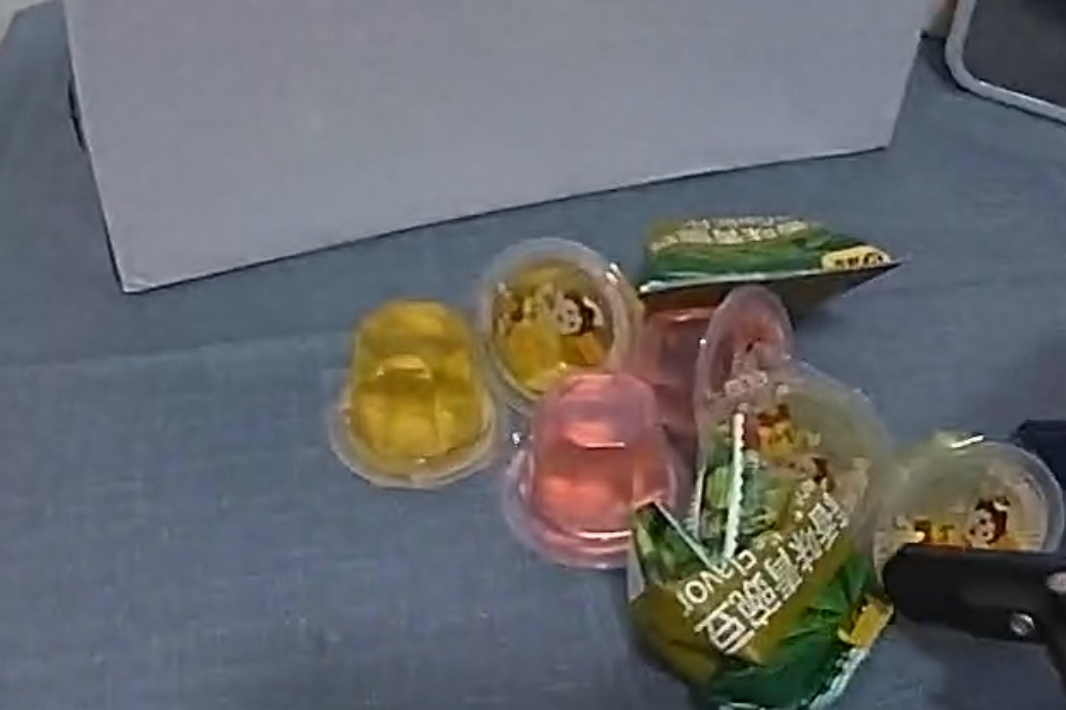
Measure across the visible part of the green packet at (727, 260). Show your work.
Physical size ~ 6.7 cm
Edge pixels: (642, 256), (886, 270)
Apparent size = sqrt((886 - 642)**2 + (270 - 256)**2) = 244 px
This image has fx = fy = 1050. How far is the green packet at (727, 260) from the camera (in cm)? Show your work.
Distance = focal length * physical size / apparent size = 1050 * 6.7 / 244 = 28.8 cm
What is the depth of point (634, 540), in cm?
20.8
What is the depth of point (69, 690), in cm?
19.9
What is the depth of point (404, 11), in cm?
26.3
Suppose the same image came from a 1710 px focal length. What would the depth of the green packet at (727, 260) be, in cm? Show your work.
Distance = focal length * physical size / apparent size = 1710 * 6.7 / 244 = 47.0 cm
